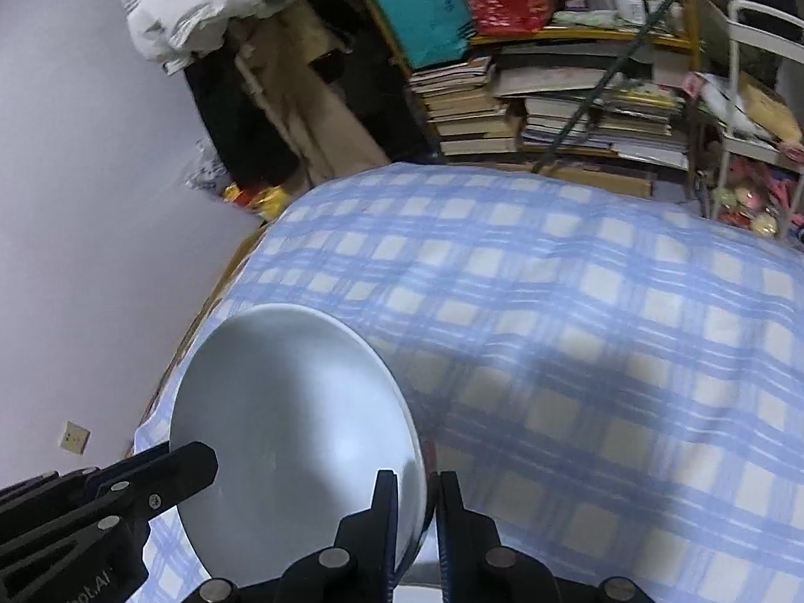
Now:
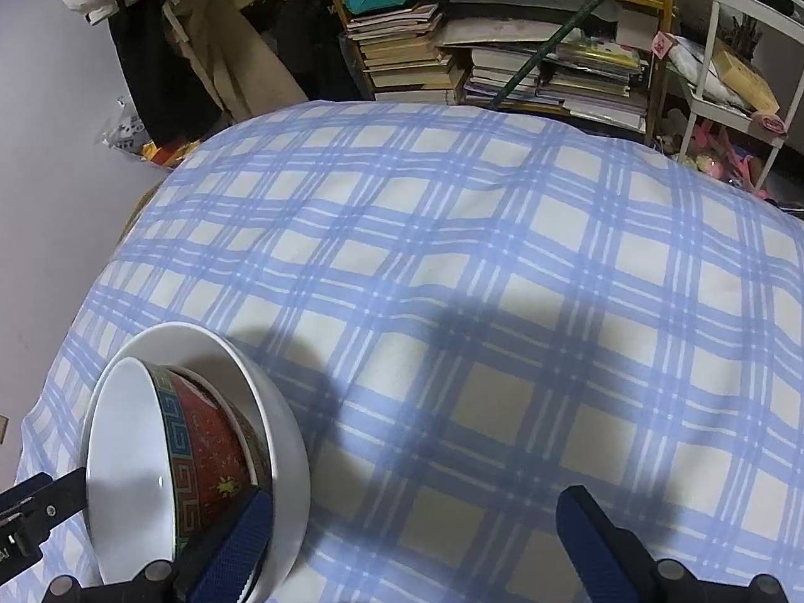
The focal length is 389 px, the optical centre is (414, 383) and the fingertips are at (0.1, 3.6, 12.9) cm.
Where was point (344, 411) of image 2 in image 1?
[449, 420]
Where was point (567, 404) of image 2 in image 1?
[603, 416]
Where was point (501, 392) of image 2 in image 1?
[559, 408]
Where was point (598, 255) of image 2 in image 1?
[629, 307]
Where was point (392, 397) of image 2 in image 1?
[484, 411]
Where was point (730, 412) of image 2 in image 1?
[724, 419]
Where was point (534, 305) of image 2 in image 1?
[581, 347]
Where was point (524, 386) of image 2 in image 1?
[574, 404]
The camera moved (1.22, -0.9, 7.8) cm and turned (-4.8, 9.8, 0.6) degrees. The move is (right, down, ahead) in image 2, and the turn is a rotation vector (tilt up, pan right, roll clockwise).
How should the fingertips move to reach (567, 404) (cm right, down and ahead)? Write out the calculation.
In image 1: (603, 416)
Lens distortion: too large to triangulate
Depth ≈ 15.4 cm
Right of the camera ≈ 6.4 cm
Down from the camera ≈ 0.9 cm
Offset = (right, down, depth) - fingertips = (6.4, 0.9, 15.4) - (0.1, 3.6, 12.9) = (6.3, -2.7, 2.5) cm
If I closed now, would that point be between the fingertips? no
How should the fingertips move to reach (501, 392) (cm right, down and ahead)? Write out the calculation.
In image 1: (559, 408)
Lens distortion: small
Corrected for the turn = (559, 408) rotated by (4.8, -9.8, -0.6) degrees = (487, 374)
Shift in y = 374 - 392 = -18 px
Pixels from centre = 374 - 383 = -9 px
Depth = (focal length * move down - pixels from centre * move ahead) / shift = (389 * (-0.9) - (-9) * 7.8) / (-18) = (-350.1 - (-70.2)) / (-18) = -279.9 / (-18) = 15.5 cm
Right of the camera = (x - centre x) * depth / focal length = (501 - 414) * 15.5 / 389 = 3.5 cm
Down from the camera = (y - centre y) * depth / focal length = (392 - 383) * 15.5 / 389 = 0.4 cm
Offset = (right, down, depth) - fingertips = (3.5, 0.4, 15.5) - (0.1, 3.6, 12.9) = (3.4, -3.2, 2.6) cm
If I closed now, would that point be between the fingertips? no
